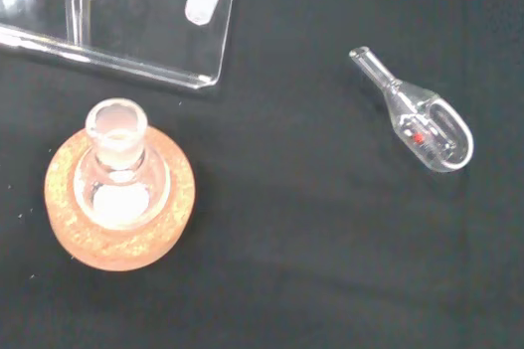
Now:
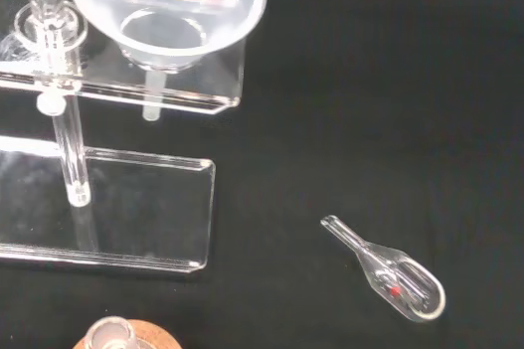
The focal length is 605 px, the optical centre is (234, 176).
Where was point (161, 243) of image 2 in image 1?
[168, 50]
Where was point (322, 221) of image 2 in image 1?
[351, 52]
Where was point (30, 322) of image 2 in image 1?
[13, 113]
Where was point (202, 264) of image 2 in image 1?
[213, 80]
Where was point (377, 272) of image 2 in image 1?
[403, 116]
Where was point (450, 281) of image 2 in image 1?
[480, 131]
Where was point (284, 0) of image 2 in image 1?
out of view
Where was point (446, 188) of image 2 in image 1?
[488, 38]
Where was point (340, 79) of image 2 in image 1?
out of view
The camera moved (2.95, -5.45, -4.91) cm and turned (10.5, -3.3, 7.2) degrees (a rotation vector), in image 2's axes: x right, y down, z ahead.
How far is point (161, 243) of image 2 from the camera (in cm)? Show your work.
In image 1: (168, 50)
Lens distortion: small
With the camera's turn undone = (168, 50) rotated by (-10.5, 3.3, -7.2) degrees = (196, 170)
Shift in y = 170 - 243 = -73 px
Pixels from centre = 170 - 176 = -6 px
Depth = (focal length × move down - pixels from centre × move ahead) / shift = (605 × (-5.45) - (-6) × (-4.91)) / (-73) = (-3297.25 - 29.46) / (-73) = -3326.71 / (-73) = 45.6 cm
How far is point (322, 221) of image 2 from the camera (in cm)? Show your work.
In image 1: (351, 52)
Lens distortion: small
With the camera's turn undone = (351, 52) rotated by (-10.5, 3.3, -7.2) degrees = (375, 148)
Shift in y = 148 - 221 = -73 px
Pixels from centre = 148 - 176 = -28 px
Depth = (focal length × move down - pixels from centre × move ahead) / shift = (605 × (-5.45) - (-28) × (-4.91)) / (-73) = (-3297.25 - 137.48) / (-73) = -3434.73 / (-73) = 47.1 cm
